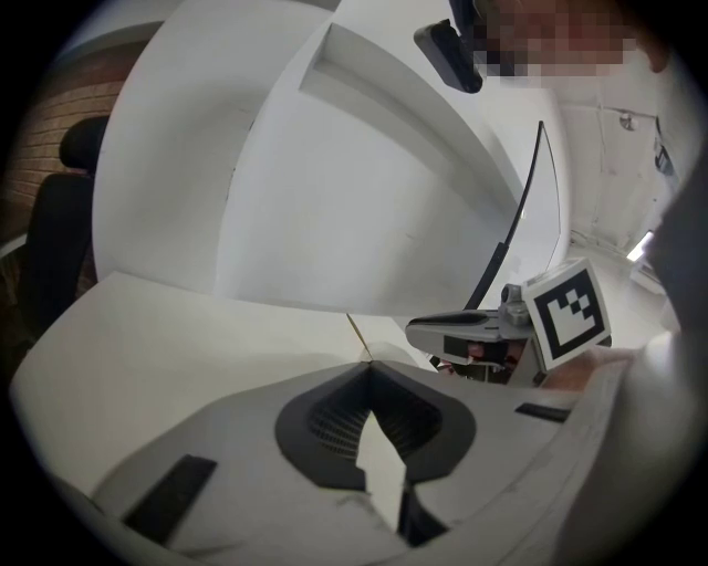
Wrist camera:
The camera is separated from the spot at pixel (303, 155) by 39.3cm.
The photo places the spot at pixel (373, 394) at a depth of 9.6cm.
Going straight from the spot at pixel (408, 339) to the spot at pixel (264, 317) covers 30.0cm.
Relative to the camera, the spot at pixel (444, 353) sits at a depth of 15.4cm.
The spot at pixel (243, 275) is at a depth of 47.6cm.
The segment joining the spot at pixel (357, 395) and the spot at pixel (303, 155) has a length of 54.5cm.
Along the camera's viewing axis, the spot at pixel (264, 317) is 33.3cm out.
The distance of the spot at pixel (373, 394) from the spot at pixel (444, 353) is about 9.8cm.
